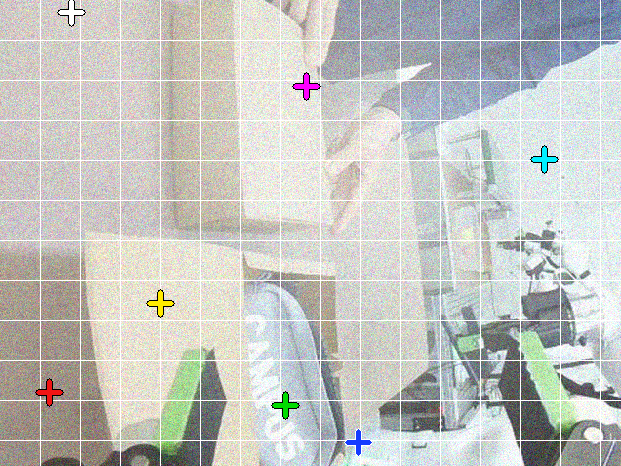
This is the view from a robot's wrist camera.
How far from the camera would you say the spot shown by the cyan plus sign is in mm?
3494
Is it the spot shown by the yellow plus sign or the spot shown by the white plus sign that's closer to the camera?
spot shown by the yellow plus sign
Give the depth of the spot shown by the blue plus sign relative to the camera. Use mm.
1068
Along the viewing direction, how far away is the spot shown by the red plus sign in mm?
339
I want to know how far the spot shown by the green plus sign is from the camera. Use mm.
474
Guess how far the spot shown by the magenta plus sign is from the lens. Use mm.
578
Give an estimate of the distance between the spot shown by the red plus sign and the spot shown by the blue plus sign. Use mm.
866
